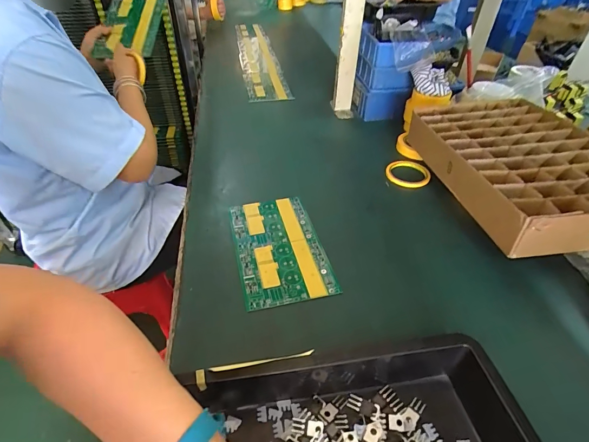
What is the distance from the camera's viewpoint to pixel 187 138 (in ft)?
4.282

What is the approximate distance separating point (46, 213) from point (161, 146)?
68.8cm

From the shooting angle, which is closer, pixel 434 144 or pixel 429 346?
pixel 429 346

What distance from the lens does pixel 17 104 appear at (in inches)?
18.03

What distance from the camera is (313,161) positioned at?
81.3cm

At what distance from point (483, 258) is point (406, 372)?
10.33 inches

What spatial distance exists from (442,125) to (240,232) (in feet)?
1.537

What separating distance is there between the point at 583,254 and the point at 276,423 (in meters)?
0.539

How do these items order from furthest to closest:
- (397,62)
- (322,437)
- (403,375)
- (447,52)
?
(447,52) → (397,62) → (403,375) → (322,437)

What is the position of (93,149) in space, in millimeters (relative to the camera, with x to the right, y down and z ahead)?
(-325, -116, 522)

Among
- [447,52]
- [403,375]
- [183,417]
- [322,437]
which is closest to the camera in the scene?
[183,417]

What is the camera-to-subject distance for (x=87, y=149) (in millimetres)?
516

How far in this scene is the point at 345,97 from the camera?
1015 millimetres

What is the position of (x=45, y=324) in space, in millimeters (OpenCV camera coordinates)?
(-199, 83, 256)

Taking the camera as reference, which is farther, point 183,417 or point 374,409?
point 374,409

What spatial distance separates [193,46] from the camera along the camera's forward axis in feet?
6.308

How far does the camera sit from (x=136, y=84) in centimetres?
69.3

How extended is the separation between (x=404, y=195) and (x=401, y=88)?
0.366m

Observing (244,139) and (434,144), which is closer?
(434,144)

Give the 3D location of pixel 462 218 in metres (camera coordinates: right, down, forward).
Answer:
(0.307, -0.005, 0.634)

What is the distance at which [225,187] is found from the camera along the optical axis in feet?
2.369

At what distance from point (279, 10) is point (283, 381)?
96.59 inches

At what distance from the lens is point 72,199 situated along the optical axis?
0.599 metres
